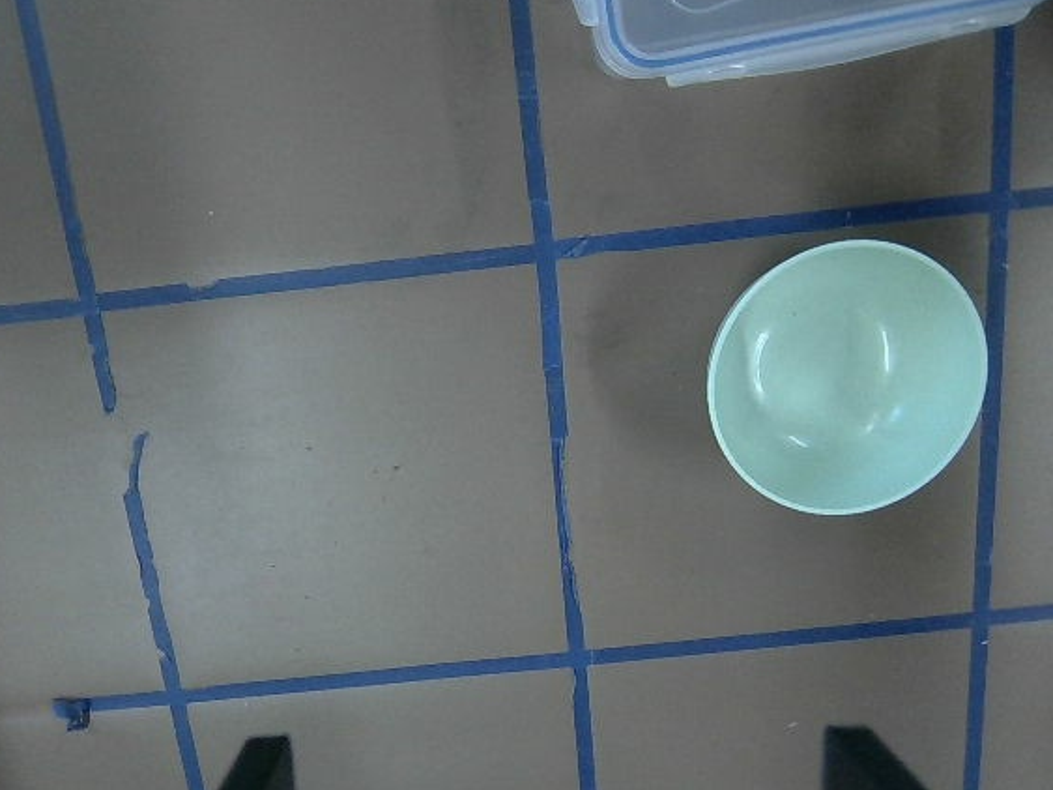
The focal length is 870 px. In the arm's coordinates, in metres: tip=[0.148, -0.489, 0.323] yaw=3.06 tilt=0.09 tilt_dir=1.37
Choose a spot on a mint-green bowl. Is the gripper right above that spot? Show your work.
Mint-green bowl: pixel (848, 362)
Going straight down, the gripper lands at: (516, 423)
Gap right in the picture: about 0.179 m
Gap up in the picture: about 0.031 m
Picture right, in the arm's axes = (cos(yaw), sin(yaw)) = (cos(3.06), sin(3.06)) = (-0.997, 0.082)
Picture up, in the arm's axes = (-sin(yaw), cos(yaw)) = (-0.082, -0.997)
Move = gap right * picture right + gap up * picture up = 0.179 * (-0.997, 0.082) + 0.031 * (-0.082, -0.997) = (-0.181, -0.016) m
Goal = tip + move = (0.148, -0.489) + (-0.181, -0.016) = (-0.033, -0.505) m
Distance to move = sqrt((-0.181)^2 + (-0.016)^2) = 0.182 m
Lined up (within 0.02 m)? 0.182 >= 0.02, so no
